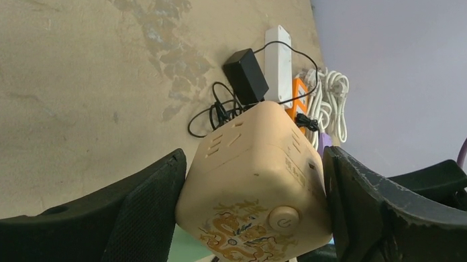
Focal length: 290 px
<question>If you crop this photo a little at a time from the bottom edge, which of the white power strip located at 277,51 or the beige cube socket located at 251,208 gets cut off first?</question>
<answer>The beige cube socket.</answer>
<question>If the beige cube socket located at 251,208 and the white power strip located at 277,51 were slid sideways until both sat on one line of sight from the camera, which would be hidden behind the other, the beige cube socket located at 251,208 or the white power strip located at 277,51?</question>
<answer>The white power strip.</answer>
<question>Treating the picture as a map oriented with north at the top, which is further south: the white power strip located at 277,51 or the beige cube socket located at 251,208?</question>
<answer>The beige cube socket.</answer>
